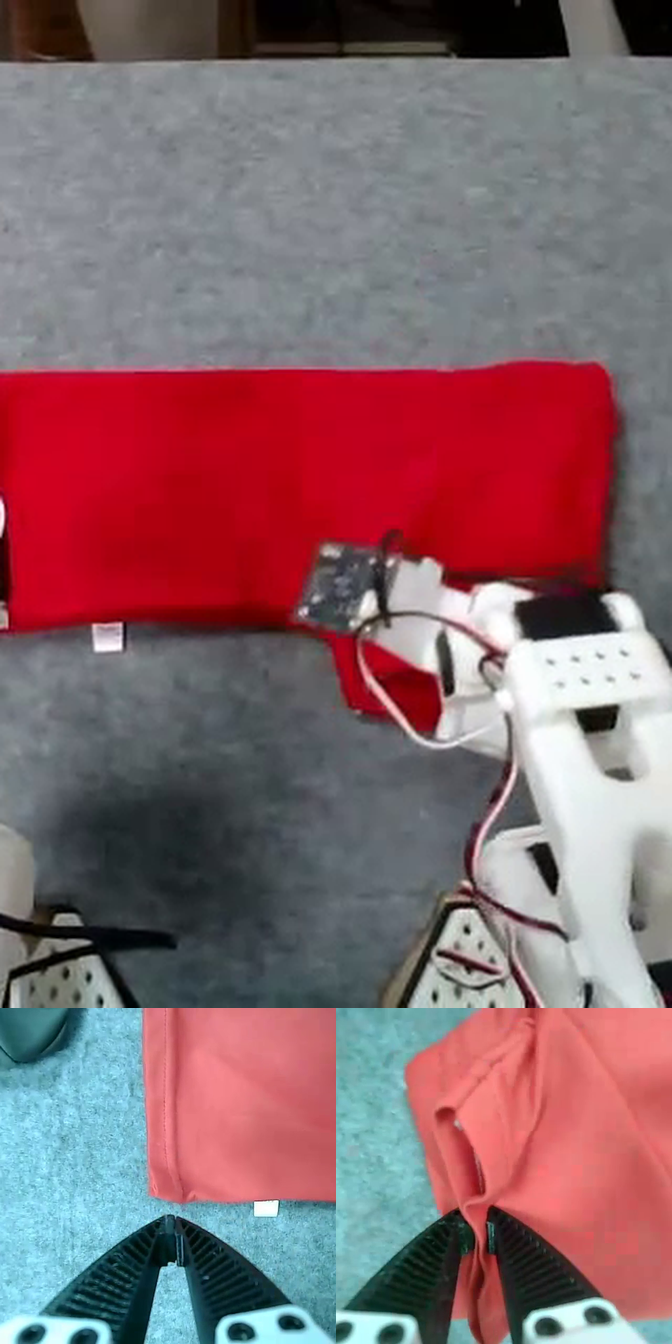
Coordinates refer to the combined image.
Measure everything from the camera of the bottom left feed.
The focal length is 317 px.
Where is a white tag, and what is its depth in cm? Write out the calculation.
Location: (266, 1209)
Opposite edges: (253, 1208), (278, 1208)
Span in pixels = 278 − 253 = 25 px
Actual span ≈ 1.6 cm
Depth = focal length × actual span / span in pixels = 317 × 1.6 / 25 = 20.3 cm
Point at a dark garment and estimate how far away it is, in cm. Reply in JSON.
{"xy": [20, 1033], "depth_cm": 17.2}
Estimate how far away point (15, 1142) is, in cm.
20.3
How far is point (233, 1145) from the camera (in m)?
0.193
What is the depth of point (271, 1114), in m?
0.190
